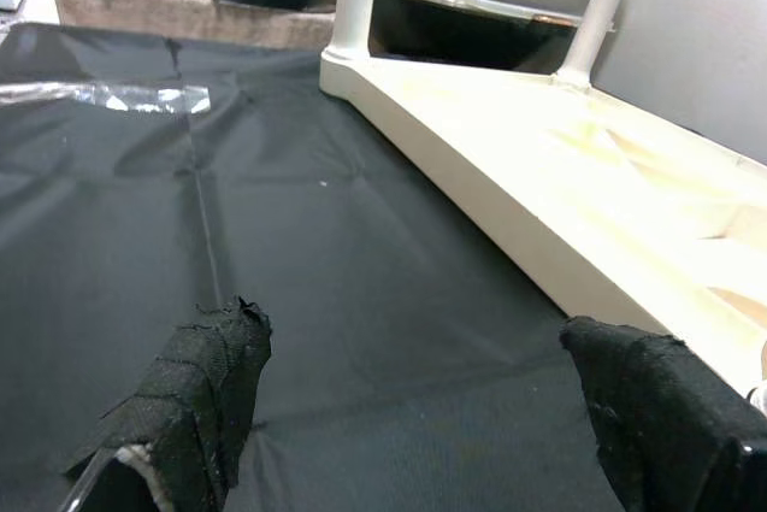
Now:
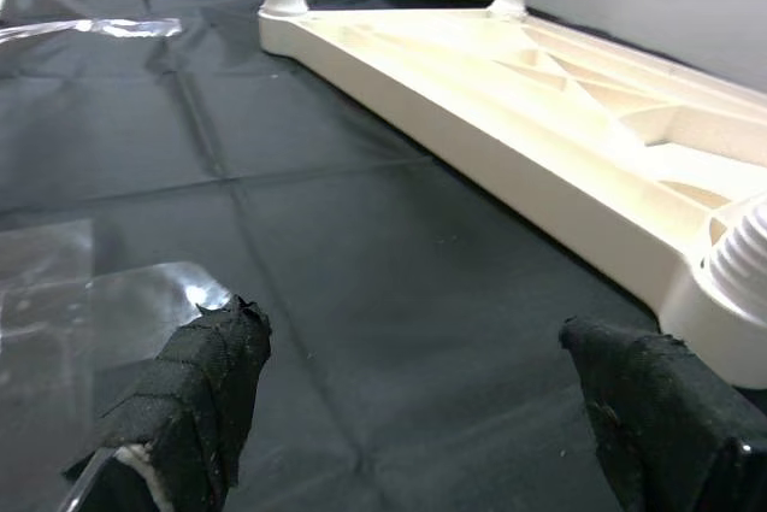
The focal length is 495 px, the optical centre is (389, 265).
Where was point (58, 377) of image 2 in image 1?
out of view
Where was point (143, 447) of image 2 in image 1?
on the gripper
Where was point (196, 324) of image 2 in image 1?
on the gripper
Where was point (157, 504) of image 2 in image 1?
on the gripper
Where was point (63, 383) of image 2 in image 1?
out of view
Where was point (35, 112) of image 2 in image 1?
out of view
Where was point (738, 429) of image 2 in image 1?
on the gripper
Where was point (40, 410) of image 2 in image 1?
out of view
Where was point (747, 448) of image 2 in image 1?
on the gripper
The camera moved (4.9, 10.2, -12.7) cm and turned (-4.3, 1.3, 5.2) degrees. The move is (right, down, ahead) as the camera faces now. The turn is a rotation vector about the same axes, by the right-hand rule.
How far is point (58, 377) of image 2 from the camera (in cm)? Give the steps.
In image 1: out of view, so can't triangulate
Depth by eye ≈ 16.4 cm
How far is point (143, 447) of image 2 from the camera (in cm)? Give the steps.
In image 1: it moves with the camera, so can't triangulate
Depth by eye ≈ 6.0 cm
